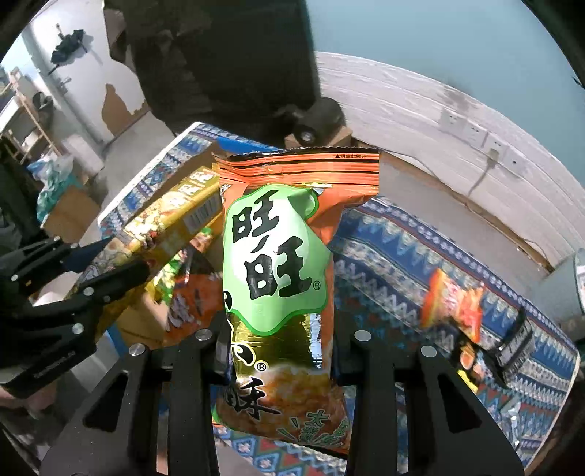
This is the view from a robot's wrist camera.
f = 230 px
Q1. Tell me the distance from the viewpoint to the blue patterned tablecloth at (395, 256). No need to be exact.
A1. 27cm.

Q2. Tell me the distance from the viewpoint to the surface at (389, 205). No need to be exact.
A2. 30cm.

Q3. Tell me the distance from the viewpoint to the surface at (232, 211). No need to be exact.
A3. 9cm.

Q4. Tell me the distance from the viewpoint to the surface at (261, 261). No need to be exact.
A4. 8cm.

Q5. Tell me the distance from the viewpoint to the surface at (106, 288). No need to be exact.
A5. 10cm.

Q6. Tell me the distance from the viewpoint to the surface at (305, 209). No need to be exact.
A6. 8cm.

